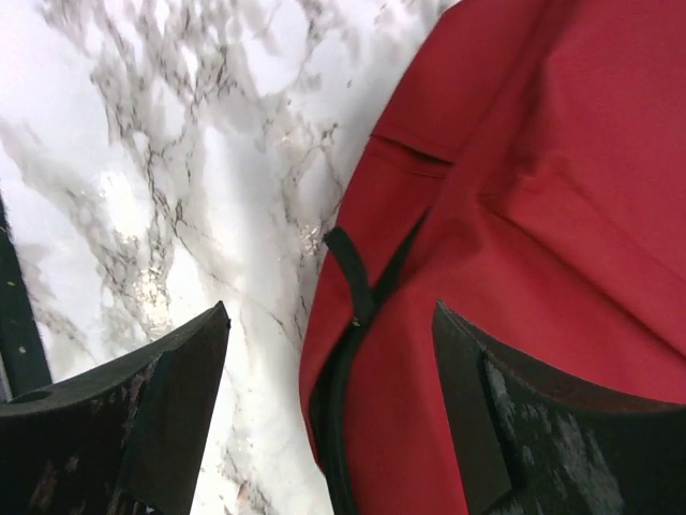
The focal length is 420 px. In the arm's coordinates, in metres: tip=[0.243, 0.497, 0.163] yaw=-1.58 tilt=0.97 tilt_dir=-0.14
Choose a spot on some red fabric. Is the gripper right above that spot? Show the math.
Red fabric: pixel (532, 123)
Where the gripper would land: (297, 307)
Error right in the picture ≈ 0.099 m
Error up in the picture ≈ 0.086 m
Picture right, in the arm's axes = (cos(yaw), sin(yaw)) = (cos(-1.58), sin(-1.58)) = (-0.009, -1.000)
Picture up, in the arm's axes = (-sin(yaw), cos(yaw)) = (1.000, -0.009)
Move = error right · picture right + error up · picture up = 0.099 · (-0.009, -1.000) + 0.086 · (1.000, -0.009) = (0.085, -0.100) m
Goal = tip + move = (0.243, 0.497) + (0.085, -0.100) = (0.328, 0.397) m
Distance to move = √(0.085² + (-0.100)²) = 0.131 m
Lined up (within 0.02 m)? 0.131 ≥ 0.02, so no
